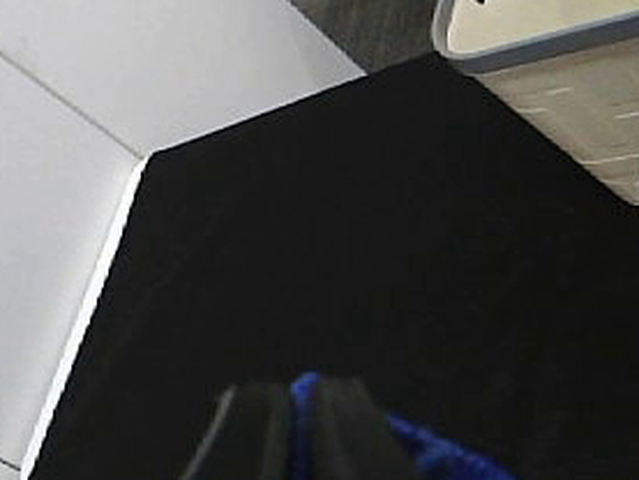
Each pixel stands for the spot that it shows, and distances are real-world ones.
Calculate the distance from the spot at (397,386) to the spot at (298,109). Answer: ~15.9 inches
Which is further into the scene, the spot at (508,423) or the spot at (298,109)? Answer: the spot at (298,109)
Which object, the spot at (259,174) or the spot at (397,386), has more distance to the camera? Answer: the spot at (259,174)
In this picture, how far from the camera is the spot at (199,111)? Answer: ~60.4 inches
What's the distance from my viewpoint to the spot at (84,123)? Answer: ~54.2 inches
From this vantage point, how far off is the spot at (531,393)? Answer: ~31.9 inches
